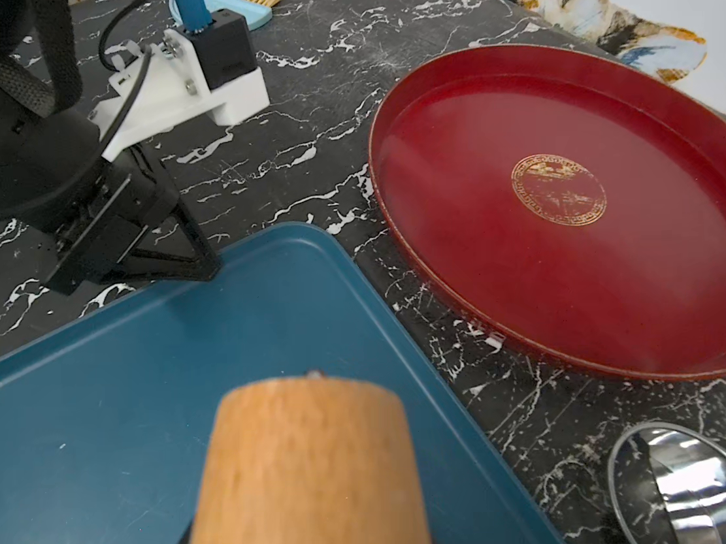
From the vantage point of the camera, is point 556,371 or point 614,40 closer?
point 556,371

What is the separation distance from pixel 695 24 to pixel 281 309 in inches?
18.72

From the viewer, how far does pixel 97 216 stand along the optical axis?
0.188 metres

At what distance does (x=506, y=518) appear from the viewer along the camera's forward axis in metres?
0.237

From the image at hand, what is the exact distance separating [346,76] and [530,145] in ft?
0.585

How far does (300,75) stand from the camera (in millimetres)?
414

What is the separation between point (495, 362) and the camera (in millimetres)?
284

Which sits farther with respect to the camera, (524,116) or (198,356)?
(524,116)

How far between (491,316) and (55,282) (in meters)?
0.251

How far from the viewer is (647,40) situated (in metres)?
0.483

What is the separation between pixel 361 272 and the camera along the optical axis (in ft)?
0.968

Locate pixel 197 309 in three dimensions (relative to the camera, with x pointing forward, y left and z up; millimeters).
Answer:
(273, 108, -22)

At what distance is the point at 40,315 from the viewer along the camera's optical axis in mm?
258

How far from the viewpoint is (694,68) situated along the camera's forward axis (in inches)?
18.50

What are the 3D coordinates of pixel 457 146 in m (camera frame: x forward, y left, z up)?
(0.381, -0.078, 0.101)

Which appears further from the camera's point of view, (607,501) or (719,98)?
(719,98)

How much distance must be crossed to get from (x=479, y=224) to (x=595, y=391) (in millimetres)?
123

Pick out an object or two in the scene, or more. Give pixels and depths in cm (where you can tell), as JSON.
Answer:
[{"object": "red plate", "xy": [582, 210], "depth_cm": 35.6}, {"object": "wooden rolling pin", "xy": [311, 495]}, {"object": "blue tray", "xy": [52, 454], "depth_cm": 22.0}, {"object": "metal ring cutter", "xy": [698, 516]}]
